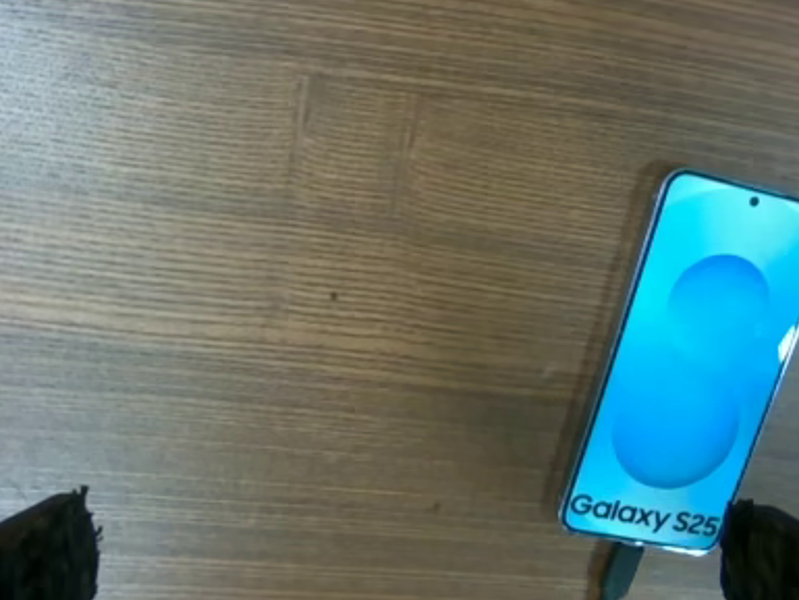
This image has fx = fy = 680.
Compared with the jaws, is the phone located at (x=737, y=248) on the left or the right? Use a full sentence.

The phone located at (x=737, y=248) is positioned to the gripper's right.

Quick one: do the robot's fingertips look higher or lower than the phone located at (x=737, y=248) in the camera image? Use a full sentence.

In the camera image, the robot's fingertips appear lower than the phone located at (x=737, y=248).

